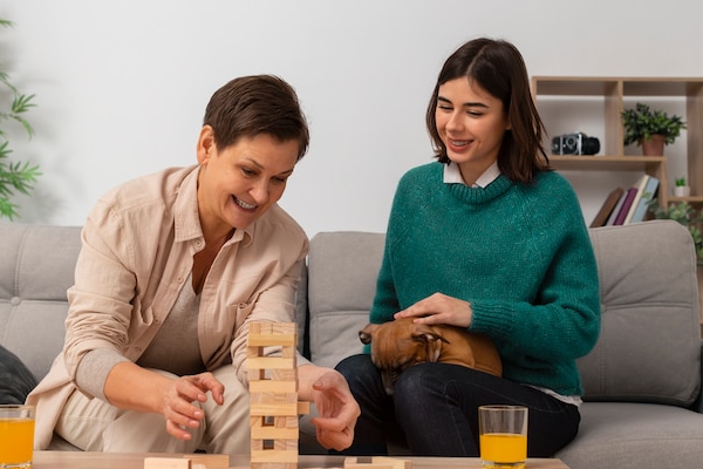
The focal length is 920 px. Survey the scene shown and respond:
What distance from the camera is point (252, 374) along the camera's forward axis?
130cm

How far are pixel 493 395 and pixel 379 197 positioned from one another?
2.23 metres

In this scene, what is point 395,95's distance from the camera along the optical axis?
4.10 metres

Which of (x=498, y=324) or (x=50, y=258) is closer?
(x=498, y=324)

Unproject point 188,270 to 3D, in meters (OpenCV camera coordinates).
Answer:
(-0.34, 0.07, 1.89)

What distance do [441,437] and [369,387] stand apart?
27cm

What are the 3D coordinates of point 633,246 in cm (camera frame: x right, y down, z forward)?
(82, 4, 267)

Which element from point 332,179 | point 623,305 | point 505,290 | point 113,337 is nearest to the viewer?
point 113,337

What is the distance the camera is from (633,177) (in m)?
4.23

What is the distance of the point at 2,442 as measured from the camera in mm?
1293

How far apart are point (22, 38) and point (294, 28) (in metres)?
1.21

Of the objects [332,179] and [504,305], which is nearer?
[504,305]

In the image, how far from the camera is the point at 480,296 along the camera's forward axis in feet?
6.96

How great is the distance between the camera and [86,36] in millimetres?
4072

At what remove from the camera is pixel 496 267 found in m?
2.12

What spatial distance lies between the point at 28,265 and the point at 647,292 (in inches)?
71.0

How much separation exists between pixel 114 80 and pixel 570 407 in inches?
109

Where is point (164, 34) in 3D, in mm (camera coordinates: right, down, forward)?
(-830, -887, 4079)

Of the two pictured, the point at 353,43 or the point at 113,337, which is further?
the point at 353,43

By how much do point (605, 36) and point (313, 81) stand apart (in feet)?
4.39

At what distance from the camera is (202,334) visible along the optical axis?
1901mm

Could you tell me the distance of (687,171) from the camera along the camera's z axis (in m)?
4.24

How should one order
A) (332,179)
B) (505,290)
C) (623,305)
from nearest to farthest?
(505,290) < (623,305) < (332,179)
